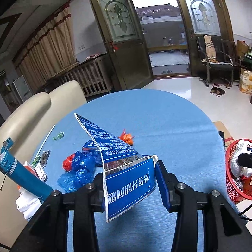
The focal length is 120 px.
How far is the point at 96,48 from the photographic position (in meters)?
2.234

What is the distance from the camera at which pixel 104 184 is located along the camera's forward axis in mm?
73

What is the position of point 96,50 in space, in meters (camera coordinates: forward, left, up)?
(2.271, 0.689, 1.712)

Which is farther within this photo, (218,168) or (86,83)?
(86,83)

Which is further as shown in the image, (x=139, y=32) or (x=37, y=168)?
(x=139, y=32)

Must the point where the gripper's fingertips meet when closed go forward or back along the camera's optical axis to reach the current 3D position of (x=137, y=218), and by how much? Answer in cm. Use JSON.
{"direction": "forward", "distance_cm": 7.6}

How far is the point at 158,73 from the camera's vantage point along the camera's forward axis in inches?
104.87

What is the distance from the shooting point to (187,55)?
2140 millimetres

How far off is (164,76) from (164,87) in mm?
639

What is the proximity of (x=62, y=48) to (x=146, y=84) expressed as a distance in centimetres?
233.0

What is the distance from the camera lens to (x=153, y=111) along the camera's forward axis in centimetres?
49.0

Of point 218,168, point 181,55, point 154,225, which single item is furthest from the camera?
point 181,55

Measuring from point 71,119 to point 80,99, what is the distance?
382 millimetres

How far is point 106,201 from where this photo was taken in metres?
0.068

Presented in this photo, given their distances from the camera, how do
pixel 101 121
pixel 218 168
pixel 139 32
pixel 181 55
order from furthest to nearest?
pixel 181 55 > pixel 139 32 > pixel 101 121 > pixel 218 168

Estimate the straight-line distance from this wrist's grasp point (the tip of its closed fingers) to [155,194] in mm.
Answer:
172

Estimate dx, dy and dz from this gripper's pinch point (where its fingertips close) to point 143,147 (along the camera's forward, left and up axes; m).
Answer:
(0.230, -0.044, -0.023)

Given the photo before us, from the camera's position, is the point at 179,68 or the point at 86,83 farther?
the point at 179,68

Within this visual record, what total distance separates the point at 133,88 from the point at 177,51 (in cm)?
142.6

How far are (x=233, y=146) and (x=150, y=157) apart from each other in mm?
395

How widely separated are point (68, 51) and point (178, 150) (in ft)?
10.501

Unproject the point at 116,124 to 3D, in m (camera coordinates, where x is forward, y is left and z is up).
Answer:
(0.500, 0.039, 0.008)

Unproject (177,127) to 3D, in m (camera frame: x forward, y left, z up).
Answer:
(0.376, -0.173, -0.003)

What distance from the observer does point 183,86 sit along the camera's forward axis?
1.944 metres

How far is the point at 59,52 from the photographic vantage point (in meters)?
2.284

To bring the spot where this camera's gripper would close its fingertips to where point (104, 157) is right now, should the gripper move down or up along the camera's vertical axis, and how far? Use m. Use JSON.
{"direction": "up", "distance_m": 0.020}

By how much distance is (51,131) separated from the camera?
2.188 feet
